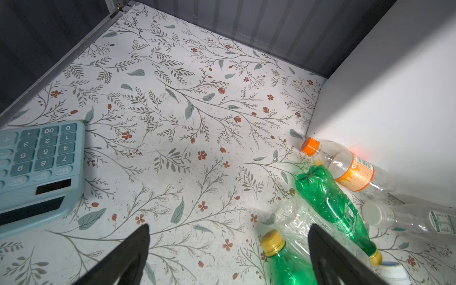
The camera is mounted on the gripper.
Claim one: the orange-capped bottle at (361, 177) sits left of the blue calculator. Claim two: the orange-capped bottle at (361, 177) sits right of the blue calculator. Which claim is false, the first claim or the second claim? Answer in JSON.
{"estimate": "the first claim"}
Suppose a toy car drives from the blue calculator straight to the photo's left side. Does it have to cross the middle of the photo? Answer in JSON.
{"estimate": "no"}
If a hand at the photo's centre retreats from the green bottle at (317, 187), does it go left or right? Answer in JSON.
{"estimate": "left"}
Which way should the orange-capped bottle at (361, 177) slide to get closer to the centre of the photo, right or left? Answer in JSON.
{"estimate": "left"}
